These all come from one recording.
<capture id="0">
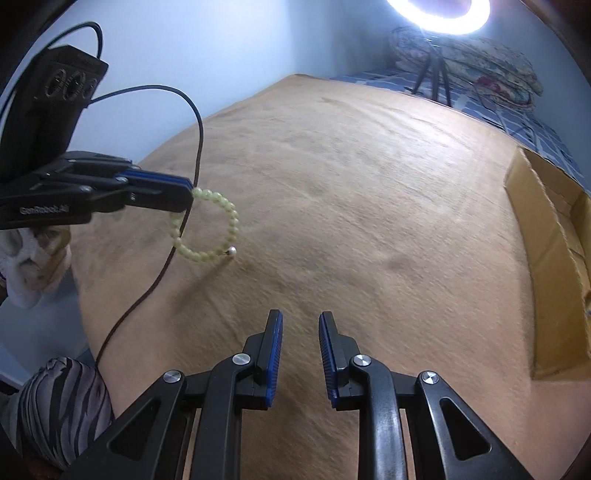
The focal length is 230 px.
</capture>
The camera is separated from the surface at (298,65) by 52.9 centimeters.
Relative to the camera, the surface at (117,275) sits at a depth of 20.7 centimeters.
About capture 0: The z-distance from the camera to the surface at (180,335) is 15.7 centimeters.
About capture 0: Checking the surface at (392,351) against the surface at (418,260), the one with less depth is the surface at (392,351).
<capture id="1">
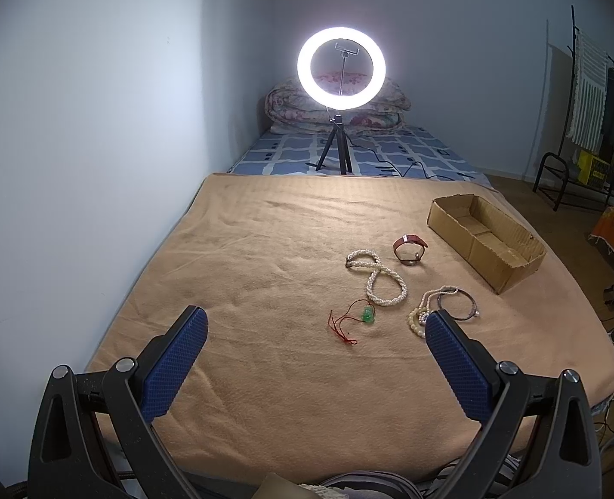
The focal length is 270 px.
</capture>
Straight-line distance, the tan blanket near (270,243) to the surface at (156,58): 49.6 centimeters.
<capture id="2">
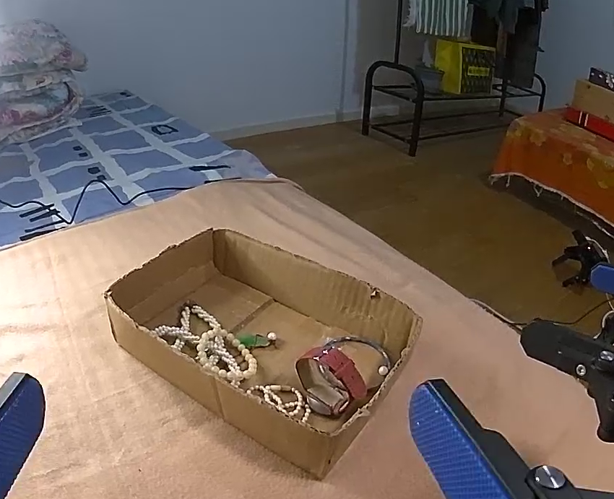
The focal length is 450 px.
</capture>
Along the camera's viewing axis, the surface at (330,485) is 31.6 centimeters out.
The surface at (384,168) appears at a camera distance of 180.8 centimeters.
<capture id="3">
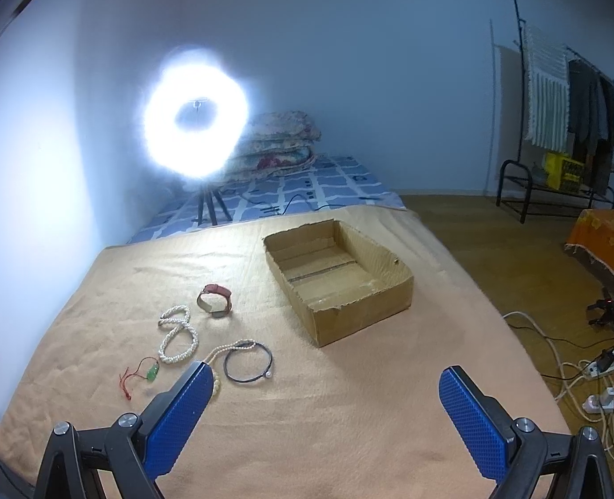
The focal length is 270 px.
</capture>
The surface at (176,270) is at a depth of 59.9 centimeters.
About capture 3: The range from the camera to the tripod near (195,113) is 69.3 centimeters.
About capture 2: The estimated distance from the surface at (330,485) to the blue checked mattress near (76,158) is 87.6 centimeters.
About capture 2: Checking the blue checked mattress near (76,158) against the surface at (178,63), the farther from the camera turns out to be the surface at (178,63).
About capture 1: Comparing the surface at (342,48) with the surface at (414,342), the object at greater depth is the surface at (342,48).
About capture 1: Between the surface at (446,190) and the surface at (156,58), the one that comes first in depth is the surface at (156,58).
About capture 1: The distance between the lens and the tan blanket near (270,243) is 53.5 centimeters.
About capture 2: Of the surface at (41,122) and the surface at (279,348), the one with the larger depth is the surface at (41,122).
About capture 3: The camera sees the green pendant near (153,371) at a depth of 34.1 centimeters.
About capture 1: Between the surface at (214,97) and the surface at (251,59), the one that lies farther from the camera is the surface at (251,59).
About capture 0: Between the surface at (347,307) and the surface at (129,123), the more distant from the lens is the surface at (129,123).
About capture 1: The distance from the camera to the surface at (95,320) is 33.4 centimeters.
